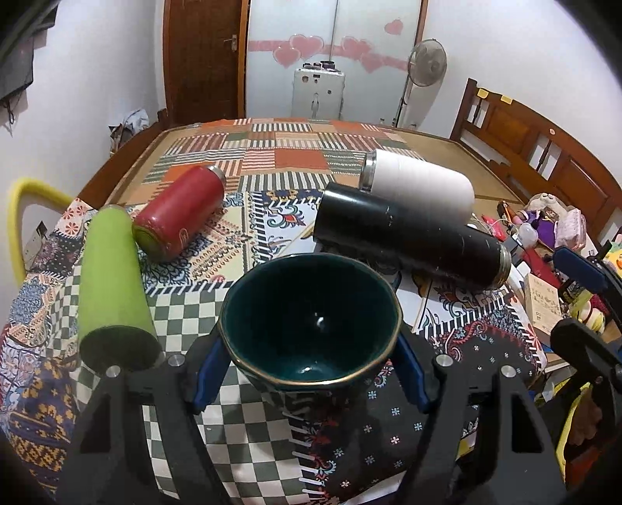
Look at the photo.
Between the spot at (326,322) and the spot at (478,162), the more distant from the lens is the spot at (478,162).
The estimated depth of the bench seen at (249,424) from the camera is 124 mm.
The straight-line distance between the spot at (421,224) and the bench seen at (249,424) is 208 mm.
Between the spot at (421,224) and the spot at (271,347), the one lying at greater depth is the spot at (421,224).
The estimated depth of the spot at (352,427) from the camera is 127 mm.
The distance from the spot at (326,322) to the spot at (478,162) is 1610 mm.
